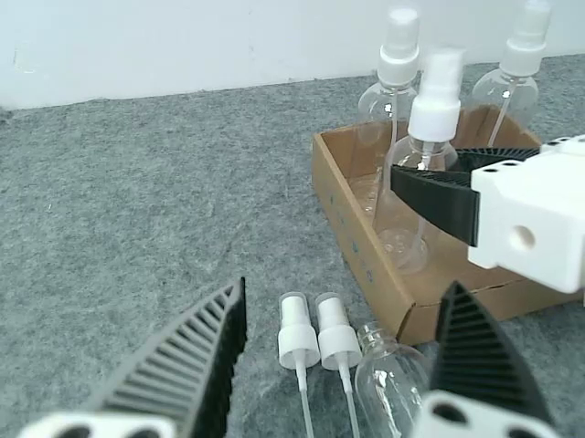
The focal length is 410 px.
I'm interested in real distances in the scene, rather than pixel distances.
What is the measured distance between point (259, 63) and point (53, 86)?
0.794ft

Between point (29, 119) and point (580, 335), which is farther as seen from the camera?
point (29, 119)

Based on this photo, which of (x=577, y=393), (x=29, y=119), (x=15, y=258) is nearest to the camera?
(x=577, y=393)

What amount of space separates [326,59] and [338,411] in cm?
41.4

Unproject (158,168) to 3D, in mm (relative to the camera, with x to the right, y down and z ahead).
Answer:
(-127, -51, 394)

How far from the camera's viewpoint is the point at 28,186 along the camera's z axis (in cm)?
37.8

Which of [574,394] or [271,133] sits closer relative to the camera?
[574,394]

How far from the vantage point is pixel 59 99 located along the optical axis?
49.2cm

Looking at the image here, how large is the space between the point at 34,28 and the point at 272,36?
25.7 centimetres

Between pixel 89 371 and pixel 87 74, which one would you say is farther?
pixel 87 74

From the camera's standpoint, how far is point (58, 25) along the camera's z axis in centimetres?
43.9

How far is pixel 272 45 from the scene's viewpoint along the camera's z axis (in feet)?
1.611

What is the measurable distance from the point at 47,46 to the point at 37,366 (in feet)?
1.171

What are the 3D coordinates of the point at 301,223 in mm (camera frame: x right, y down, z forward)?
(8, 1, 346)

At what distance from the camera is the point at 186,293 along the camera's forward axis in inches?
11.85

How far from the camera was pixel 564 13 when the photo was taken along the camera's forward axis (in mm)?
501

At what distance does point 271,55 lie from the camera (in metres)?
0.499

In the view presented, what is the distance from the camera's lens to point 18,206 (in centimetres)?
36.2

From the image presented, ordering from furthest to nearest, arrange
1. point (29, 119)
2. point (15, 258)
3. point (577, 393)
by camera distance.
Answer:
point (29, 119) → point (15, 258) → point (577, 393)

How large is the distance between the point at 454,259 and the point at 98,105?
0.404 m

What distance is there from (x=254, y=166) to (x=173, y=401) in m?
0.328

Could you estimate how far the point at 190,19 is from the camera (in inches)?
17.98

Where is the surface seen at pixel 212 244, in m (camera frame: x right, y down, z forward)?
(-0.064, 0.018, 0.333)
